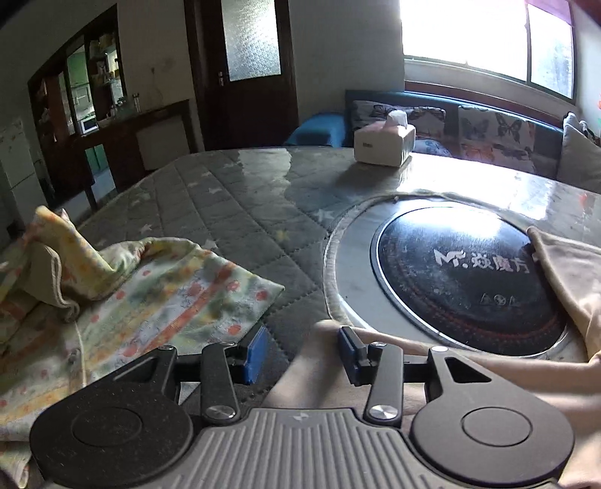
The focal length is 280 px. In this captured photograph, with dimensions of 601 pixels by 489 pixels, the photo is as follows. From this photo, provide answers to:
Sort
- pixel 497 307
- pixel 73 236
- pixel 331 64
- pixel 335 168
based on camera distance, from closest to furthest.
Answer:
pixel 73 236
pixel 497 307
pixel 335 168
pixel 331 64

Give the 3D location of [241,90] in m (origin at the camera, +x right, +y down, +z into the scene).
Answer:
(-0.507, -1.455, 1.971)

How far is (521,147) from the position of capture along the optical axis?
131.3cm

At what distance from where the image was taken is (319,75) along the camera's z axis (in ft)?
5.384

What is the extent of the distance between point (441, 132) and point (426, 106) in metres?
0.207

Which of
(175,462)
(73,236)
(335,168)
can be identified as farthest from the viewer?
(335,168)

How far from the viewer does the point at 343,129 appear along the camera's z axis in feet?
4.908

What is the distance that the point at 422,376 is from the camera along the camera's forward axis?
0.297 ft

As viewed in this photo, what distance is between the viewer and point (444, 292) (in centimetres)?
21.3

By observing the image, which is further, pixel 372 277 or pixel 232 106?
pixel 232 106

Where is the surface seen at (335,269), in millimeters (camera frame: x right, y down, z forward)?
(29, 5, 243)

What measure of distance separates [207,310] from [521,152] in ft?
6.764

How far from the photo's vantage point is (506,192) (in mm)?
358

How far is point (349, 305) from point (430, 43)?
2.813 metres

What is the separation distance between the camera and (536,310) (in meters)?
0.180

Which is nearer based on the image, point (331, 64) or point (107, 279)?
point (107, 279)

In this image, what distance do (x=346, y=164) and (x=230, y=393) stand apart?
442 millimetres

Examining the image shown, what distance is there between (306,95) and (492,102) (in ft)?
5.008

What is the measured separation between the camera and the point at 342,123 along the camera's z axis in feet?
4.956

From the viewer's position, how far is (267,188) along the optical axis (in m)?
0.388

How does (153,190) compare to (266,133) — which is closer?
(153,190)

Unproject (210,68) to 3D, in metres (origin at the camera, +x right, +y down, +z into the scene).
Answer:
(-0.796, -1.690, 1.878)

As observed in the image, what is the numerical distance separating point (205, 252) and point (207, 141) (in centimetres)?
229.7
